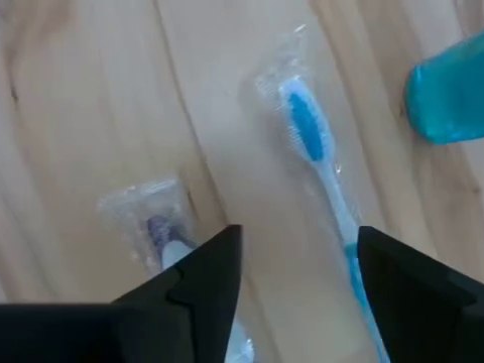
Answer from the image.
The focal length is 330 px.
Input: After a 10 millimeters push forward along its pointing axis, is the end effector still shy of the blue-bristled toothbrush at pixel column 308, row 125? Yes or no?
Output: yes
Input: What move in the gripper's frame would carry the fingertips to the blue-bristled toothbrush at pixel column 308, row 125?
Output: 4 millimeters right, 32 millimeters up, 29 millimeters forward
